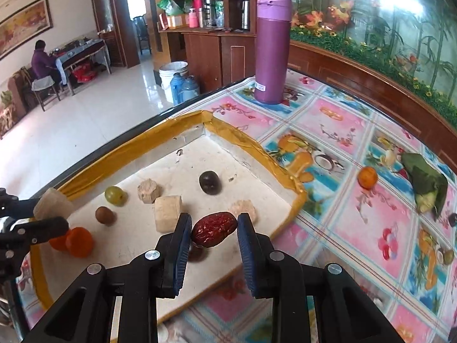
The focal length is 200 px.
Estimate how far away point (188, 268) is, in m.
0.169
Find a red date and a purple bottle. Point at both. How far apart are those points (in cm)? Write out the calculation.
Red date: at (212, 228), depth ≈ 11.7 cm
Purple bottle: at (274, 9), depth ≈ 22.8 cm
Offset across the image ≈ 31.2 cm
Depth offset = 22.8 − 11.7 = 11.1 cm
Total distance = √(offset across the image² + depth offset²) = √(31.2² + 11.1²) = 33.1 cm
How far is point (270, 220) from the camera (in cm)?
19.7
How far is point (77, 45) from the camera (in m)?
2.569
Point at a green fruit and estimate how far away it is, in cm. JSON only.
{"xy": [115, 196], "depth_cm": 21.1}
